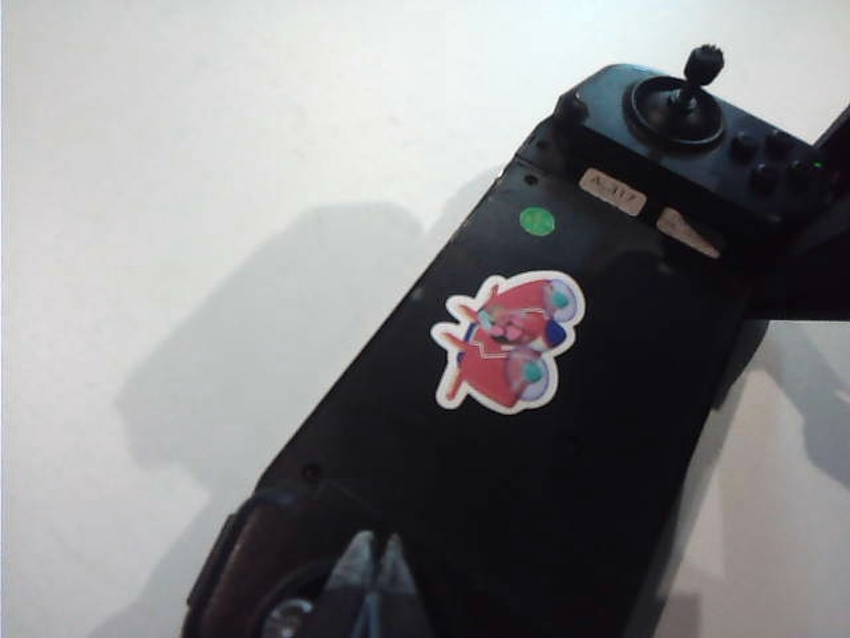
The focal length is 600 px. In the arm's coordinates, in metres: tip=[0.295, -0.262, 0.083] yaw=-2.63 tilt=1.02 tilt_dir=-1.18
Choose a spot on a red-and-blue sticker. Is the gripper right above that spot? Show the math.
Red-and-blue sticker: pixel (506, 339)
Going straight down, the gripper lands at: (348, 591)
Offset right in the image ≈ 0.032 m
Offset up in the image ≈ 0.057 m
Image right, in the arm's axes = (cos(yaw), sin(yaw)) = (cos(-2.63), sin(-2.63)) = (-0.872, -0.490)
Image up, in the arm's axes = (-sin(yaw), cos(yaw)) = (0.490, -0.872)
Move = offset right × image right + offset up × image up = 0.032 × (-0.872, -0.490) + 0.057 × (0.490, -0.872) = (0.000, -0.065) m
Target = tip + move = (0.295, -0.262) + (0.000, -0.065) = (0.295, -0.327) m
Length of the move = √(0.000² + (-0.065)²) = 0.065 m
Lined up (within 0.02 m)? 0.065 ≥ 0.02, so no
